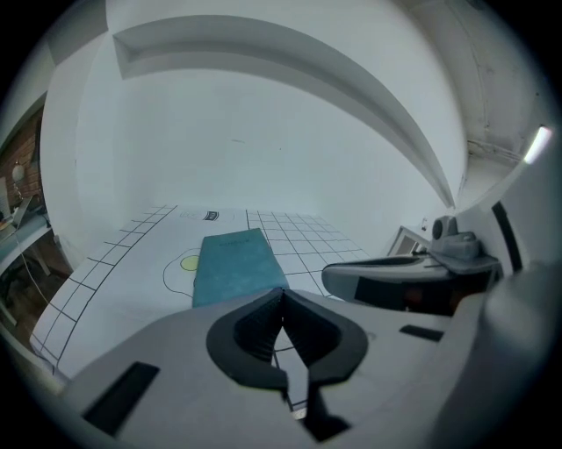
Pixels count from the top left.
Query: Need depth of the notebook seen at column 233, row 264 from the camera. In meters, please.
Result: 0.234
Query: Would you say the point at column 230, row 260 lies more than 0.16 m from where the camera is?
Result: yes
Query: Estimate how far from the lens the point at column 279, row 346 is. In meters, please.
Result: 0.135
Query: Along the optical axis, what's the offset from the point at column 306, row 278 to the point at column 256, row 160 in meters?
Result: 0.238
